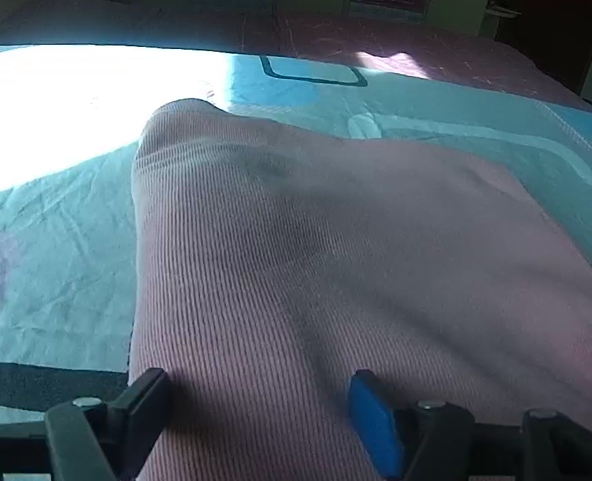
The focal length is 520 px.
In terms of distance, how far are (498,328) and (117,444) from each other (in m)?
0.163

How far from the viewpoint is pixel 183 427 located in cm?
13.8

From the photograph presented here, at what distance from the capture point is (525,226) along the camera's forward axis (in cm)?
27.3

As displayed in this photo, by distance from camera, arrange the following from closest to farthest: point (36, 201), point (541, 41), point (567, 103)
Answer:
point (36, 201) → point (567, 103) → point (541, 41)

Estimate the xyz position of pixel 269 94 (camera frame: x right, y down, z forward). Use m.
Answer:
(-0.024, -0.136, 0.463)

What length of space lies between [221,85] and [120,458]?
41.3cm

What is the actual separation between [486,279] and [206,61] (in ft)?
1.315

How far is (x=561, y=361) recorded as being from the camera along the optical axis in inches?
7.71

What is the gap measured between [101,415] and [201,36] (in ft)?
5.413

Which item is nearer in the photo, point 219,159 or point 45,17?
point 219,159

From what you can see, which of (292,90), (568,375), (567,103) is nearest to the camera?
(568,375)

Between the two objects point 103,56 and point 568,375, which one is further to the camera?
point 103,56

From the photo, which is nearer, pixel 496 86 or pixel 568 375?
pixel 568 375

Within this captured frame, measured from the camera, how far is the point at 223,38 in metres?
1.562

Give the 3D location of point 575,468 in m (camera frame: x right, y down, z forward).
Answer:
(0.054, 0.042, 0.080)

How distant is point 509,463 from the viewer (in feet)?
0.300

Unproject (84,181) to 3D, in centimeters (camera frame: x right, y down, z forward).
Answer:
(-13.4, -3.9, 30.8)

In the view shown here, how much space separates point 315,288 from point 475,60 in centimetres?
168.0

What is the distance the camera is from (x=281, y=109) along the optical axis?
1.438 feet

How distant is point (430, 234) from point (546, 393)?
9.8cm

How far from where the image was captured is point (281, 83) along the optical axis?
488 mm

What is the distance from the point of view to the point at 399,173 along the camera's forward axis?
305mm

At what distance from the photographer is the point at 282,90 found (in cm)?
47.6
